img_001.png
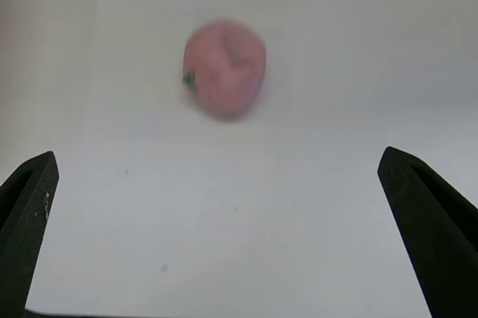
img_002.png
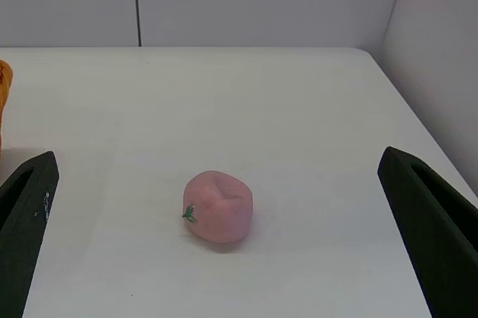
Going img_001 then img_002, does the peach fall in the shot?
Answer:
Yes
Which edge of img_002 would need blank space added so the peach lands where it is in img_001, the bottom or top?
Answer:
Bottom
